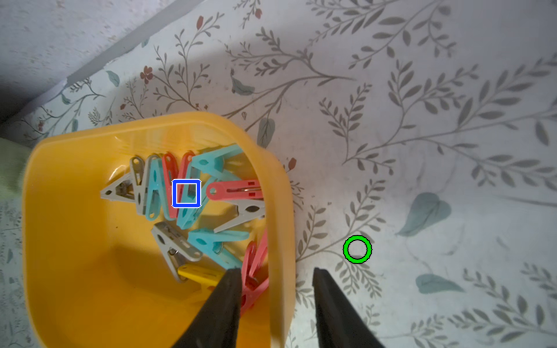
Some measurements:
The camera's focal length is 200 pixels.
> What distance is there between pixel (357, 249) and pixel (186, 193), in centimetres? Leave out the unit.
14.3
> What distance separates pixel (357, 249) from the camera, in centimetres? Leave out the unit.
13.5
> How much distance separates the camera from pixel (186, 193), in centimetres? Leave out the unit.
17.0
